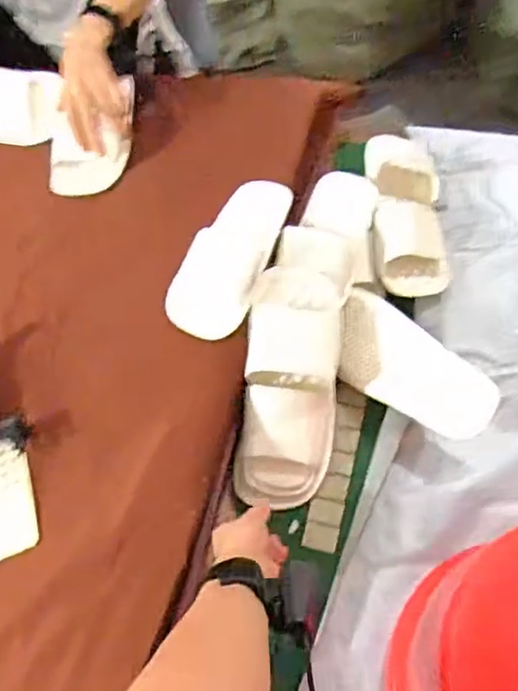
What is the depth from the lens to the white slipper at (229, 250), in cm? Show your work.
Edges: (258, 180), (192, 336)
Actual size parallel to the image plane ≈ 21.1 cm
Size in pixels = √((258 − 192)² + (336 − 180)²) = 169 px
Focal length ≈ 640 px
Distance = focal length × actual size / size in pixels = 640 × 21.1 / 169 = 79.9 cm
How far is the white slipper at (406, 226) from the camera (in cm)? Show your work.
Edges: (396, 135), (416, 298)
Actual size parallel to the image plane ≈ 22.9 cm
Size in pixels = √((416 − 396)² + (298 − 135)²) = 164 px
Distance = focal length × actual size / size in pixels = 640 × 22.9 / 164 = 89.4 cm
